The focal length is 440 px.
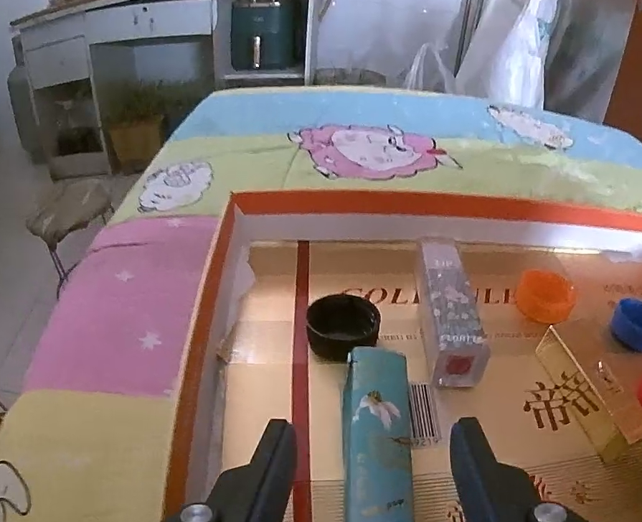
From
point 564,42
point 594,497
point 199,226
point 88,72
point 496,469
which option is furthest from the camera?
point 88,72

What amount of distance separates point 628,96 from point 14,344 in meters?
1.660

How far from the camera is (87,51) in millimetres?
1356

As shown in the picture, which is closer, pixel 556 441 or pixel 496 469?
pixel 496 469

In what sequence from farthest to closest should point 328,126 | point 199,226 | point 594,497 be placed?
point 328,126 > point 199,226 > point 594,497

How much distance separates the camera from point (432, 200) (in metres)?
0.223

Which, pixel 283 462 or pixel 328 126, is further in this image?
pixel 328 126

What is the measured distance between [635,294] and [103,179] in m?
1.863

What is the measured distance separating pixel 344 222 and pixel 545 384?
5.03 inches

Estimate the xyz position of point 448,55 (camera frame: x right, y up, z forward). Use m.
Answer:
(0.522, 0.910, 1.717)

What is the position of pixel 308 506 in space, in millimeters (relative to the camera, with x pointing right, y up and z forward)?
(-6, -78, 126)

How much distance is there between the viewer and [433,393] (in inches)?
6.21

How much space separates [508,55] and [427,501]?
1.331 metres

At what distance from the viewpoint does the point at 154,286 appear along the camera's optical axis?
213mm

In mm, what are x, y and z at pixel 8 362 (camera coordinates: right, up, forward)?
(-866, -239, 960)

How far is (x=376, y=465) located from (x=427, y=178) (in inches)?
8.95

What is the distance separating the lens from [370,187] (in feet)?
0.969

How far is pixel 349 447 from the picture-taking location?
0.133 m

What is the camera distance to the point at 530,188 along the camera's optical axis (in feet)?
0.983

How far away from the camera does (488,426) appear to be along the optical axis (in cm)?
14.6

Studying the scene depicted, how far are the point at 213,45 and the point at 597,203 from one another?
4.725 feet

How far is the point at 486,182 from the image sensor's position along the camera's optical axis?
12.06 inches
